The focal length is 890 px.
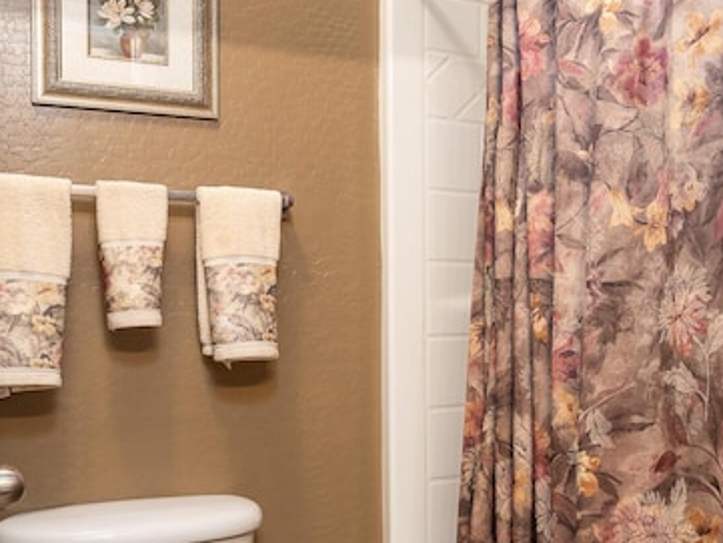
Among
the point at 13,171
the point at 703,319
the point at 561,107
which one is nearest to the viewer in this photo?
the point at 703,319

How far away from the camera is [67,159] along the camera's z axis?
179 cm

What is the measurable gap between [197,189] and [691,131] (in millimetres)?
987

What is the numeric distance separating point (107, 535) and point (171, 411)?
11.7 inches

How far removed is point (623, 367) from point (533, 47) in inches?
22.8

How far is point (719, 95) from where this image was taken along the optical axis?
3.96 feet

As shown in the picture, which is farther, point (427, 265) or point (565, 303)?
point (427, 265)

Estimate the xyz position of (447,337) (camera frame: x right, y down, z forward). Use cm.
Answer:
(20, 15, 203)

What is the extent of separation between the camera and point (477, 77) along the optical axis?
2.11 m

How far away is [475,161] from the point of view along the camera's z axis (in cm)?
209

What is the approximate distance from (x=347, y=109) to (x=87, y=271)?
65 centimetres

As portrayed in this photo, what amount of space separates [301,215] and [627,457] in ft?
3.04

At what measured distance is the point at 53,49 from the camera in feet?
5.86

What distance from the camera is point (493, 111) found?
5.36 ft

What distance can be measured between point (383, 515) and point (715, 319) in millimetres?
1033

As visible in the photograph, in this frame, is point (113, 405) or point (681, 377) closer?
point (681, 377)

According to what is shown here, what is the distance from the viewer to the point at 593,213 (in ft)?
4.53

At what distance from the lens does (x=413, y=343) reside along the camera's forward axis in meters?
2.00

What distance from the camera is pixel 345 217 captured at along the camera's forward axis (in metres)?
2.00

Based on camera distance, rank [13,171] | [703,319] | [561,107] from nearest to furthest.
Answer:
[703,319]
[561,107]
[13,171]

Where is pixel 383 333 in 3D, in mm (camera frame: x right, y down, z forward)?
(51, 140, 2010)

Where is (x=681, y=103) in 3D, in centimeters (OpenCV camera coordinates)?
(46, -25, 126)
